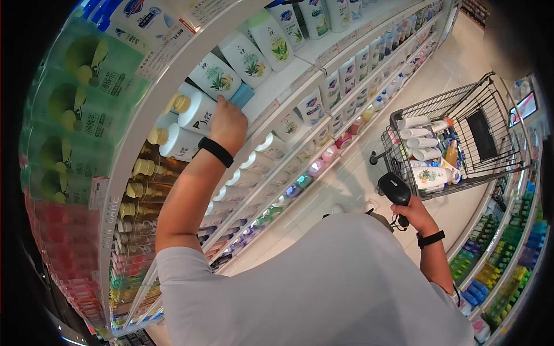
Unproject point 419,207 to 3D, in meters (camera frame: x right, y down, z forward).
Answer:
(0.338, 0.066, 0.348)

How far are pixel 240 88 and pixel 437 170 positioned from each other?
0.769m

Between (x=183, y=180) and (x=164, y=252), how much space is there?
126 mm

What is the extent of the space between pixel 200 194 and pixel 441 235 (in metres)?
0.545

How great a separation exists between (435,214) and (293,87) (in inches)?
58.91

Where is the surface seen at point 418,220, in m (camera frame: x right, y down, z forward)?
(0.323, 0.096, 0.334)

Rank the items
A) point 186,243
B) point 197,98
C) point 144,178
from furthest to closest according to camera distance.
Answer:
point 144,178, point 197,98, point 186,243

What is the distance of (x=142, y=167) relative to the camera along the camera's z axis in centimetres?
28.6

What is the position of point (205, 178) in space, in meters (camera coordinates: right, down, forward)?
(-0.134, -0.005, 0.277)

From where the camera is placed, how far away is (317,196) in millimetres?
1437

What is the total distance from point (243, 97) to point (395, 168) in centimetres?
72.4

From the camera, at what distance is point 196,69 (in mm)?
294

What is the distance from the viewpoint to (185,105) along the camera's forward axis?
0.280 metres

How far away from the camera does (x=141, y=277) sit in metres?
0.512

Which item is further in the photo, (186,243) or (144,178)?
(144,178)

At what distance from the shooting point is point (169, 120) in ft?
1.037

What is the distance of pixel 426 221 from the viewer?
0.320m

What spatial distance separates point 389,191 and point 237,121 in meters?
0.403

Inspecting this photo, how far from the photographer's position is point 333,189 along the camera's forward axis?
4.398 ft

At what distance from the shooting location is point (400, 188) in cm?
37.8

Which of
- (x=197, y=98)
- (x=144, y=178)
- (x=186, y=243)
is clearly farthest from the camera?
(x=144, y=178)
